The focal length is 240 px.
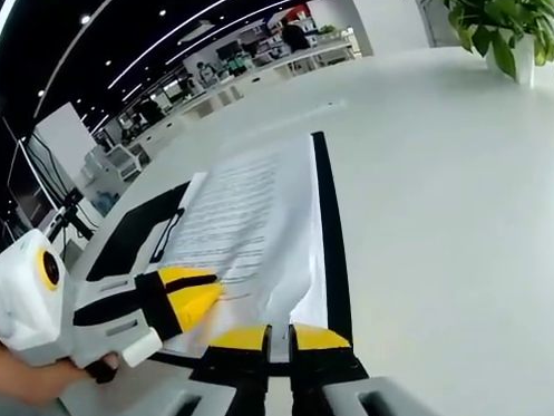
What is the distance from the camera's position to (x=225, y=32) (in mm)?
4765

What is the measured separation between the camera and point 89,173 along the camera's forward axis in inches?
117.27

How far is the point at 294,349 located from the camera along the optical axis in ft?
0.26

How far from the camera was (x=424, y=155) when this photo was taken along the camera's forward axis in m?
0.21

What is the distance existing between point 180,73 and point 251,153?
5.86 m

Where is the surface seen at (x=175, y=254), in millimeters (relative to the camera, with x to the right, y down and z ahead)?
(-114, 51, 243)

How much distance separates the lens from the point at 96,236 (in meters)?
0.52

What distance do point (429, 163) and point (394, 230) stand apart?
0.10 metres

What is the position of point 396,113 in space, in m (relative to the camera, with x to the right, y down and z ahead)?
(0.181, -0.147, 0.306)

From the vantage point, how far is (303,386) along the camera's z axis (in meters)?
0.06

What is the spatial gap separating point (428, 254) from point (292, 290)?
98mm

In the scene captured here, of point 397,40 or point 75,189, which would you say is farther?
point 75,189

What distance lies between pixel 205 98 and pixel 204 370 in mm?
2892

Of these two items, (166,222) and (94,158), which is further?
(94,158)

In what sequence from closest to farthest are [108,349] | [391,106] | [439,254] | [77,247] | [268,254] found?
[108,349], [439,254], [268,254], [391,106], [77,247]

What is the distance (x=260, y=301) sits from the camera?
0.15 metres

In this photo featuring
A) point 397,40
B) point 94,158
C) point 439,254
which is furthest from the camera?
point 94,158

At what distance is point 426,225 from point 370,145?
143 mm

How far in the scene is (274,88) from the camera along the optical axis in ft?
2.80

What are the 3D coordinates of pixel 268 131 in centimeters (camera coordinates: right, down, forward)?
(-1.8, -15.6, 45.7)

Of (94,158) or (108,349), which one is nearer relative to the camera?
(108,349)

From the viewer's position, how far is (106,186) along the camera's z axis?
3.04 metres

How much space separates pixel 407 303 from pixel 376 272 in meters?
0.03
